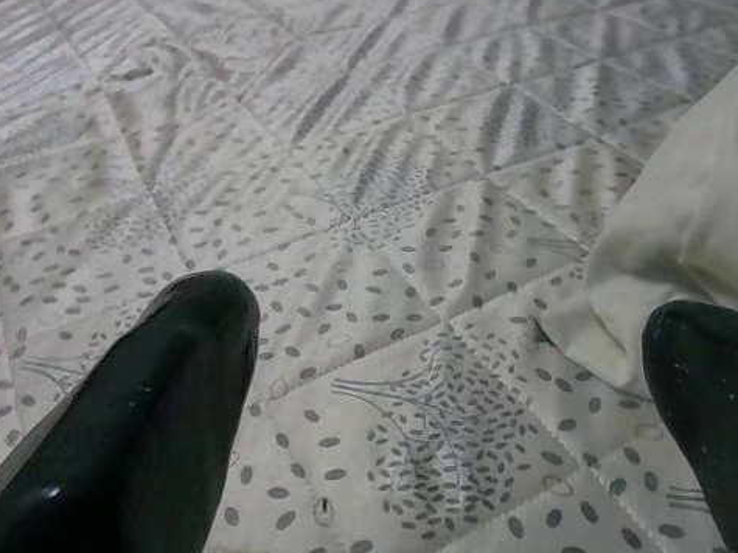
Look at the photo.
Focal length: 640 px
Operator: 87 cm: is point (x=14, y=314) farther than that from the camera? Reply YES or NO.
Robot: NO
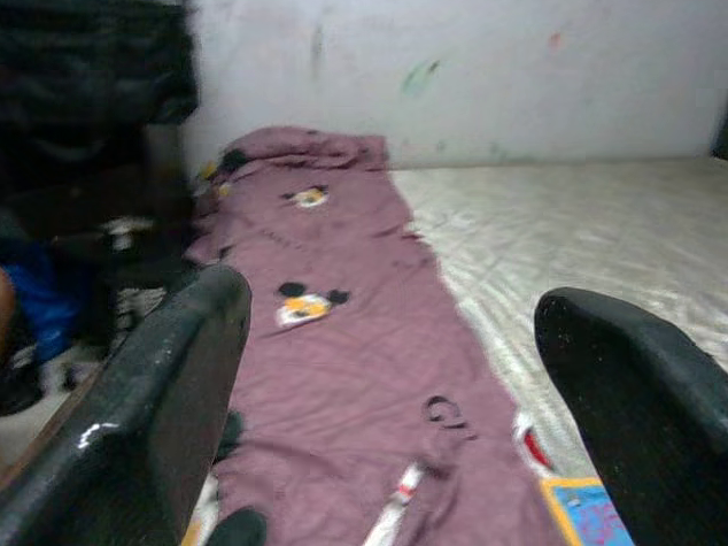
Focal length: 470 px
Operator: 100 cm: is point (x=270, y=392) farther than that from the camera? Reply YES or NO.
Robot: NO
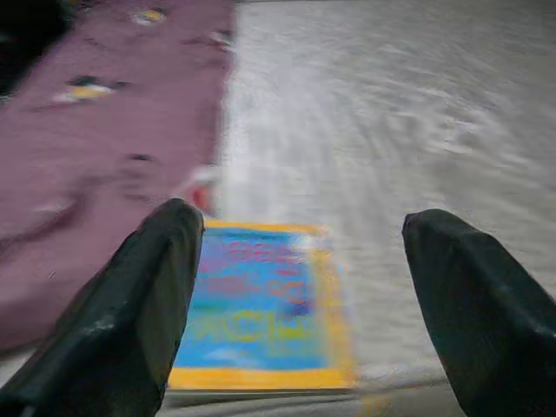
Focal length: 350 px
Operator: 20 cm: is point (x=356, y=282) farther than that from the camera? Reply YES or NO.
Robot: YES
